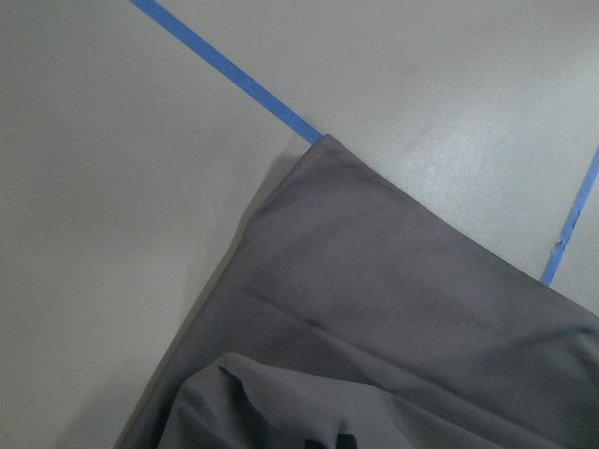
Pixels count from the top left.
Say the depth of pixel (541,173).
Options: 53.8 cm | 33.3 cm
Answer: 33.3 cm
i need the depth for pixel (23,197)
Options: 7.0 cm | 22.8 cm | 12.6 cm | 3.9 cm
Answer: 22.8 cm
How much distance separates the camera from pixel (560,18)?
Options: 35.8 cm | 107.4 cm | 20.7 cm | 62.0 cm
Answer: 35.8 cm
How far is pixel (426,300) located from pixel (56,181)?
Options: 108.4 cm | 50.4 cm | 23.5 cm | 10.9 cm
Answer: 23.5 cm
